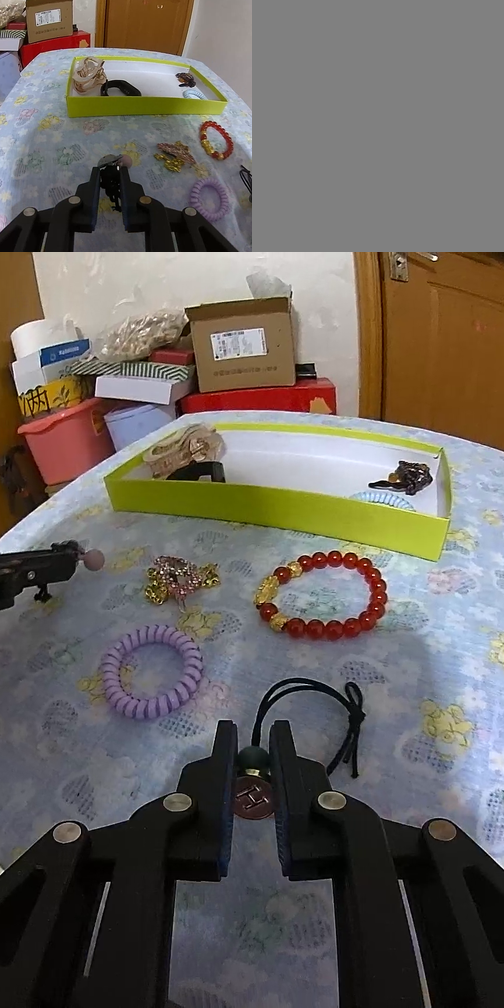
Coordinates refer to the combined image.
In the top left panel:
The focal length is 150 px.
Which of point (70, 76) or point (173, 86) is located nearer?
point (70, 76)

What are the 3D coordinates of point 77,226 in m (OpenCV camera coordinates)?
(-0.024, 0.052, 0.061)

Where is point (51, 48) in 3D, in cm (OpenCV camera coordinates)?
(-37.5, -41.7, 63.3)

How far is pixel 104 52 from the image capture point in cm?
39.4

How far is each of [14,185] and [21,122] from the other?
0.10m

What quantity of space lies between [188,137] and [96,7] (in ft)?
3.20

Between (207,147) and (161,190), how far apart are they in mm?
95

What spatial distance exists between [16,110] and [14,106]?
0.01 meters

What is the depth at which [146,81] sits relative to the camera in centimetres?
28.5

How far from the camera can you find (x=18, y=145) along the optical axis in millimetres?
144

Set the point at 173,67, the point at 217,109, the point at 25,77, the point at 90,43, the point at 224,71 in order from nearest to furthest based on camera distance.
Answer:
the point at 217,109 < the point at 25,77 < the point at 173,67 < the point at 90,43 < the point at 224,71

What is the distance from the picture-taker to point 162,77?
315mm

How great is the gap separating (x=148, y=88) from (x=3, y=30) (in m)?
0.69

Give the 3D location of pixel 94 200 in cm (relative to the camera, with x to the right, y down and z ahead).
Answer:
(-1.8, 4.3, 7.8)

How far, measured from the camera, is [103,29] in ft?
2.77

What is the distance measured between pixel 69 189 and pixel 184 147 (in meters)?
0.14

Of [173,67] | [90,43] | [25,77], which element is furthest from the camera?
[90,43]

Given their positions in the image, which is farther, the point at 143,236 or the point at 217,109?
the point at 217,109

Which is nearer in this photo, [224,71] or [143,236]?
[143,236]

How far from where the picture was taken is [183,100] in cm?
20.6

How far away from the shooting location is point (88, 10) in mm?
718

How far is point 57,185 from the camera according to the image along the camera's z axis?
123mm

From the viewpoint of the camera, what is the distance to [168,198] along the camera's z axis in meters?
0.13
